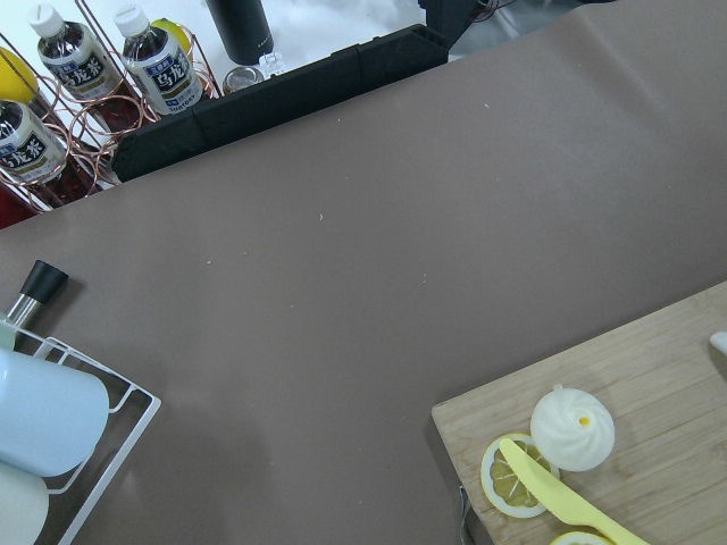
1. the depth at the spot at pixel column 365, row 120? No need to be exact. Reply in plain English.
I'd say 0.57 metres.
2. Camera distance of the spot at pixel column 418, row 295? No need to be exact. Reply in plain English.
It's 0.48 metres away.
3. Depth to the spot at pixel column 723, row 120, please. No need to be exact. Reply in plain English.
Depth: 0.53 metres.
